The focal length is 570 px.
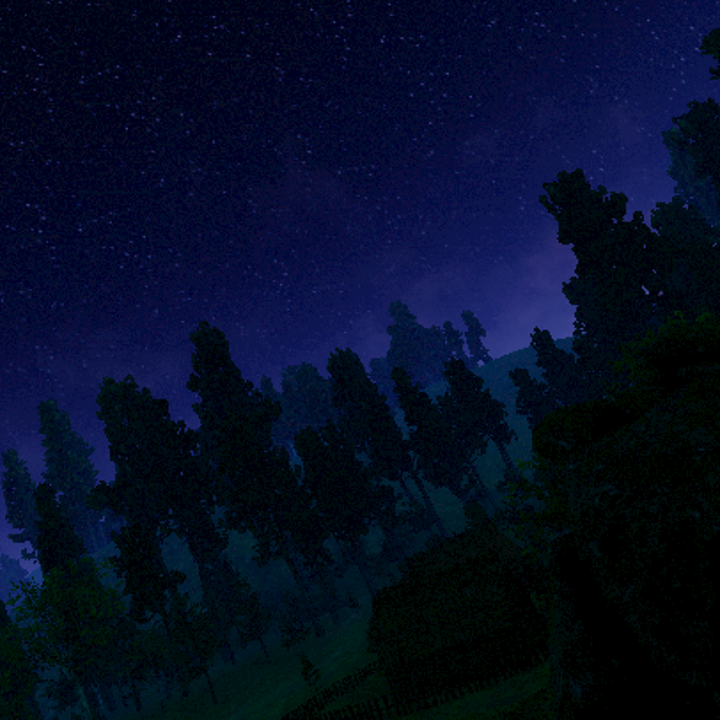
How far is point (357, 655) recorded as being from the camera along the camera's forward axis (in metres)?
70.2

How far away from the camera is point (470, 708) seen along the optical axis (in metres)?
36.6

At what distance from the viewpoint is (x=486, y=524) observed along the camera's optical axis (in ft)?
252

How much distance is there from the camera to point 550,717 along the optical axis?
3063 centimetres

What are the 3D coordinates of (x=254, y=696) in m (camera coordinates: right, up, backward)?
(-13.98, -42.38, -72.34)

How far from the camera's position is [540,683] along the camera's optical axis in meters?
35.7

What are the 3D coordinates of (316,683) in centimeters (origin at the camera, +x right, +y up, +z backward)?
(-559, -3662, -6590)

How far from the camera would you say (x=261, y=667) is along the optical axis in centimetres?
8045

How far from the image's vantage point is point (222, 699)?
73907 mm

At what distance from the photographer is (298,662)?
78881 millimetres

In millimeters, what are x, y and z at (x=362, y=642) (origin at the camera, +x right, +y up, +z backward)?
(-467, -36101, -74980)

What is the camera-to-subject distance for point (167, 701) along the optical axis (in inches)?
3093
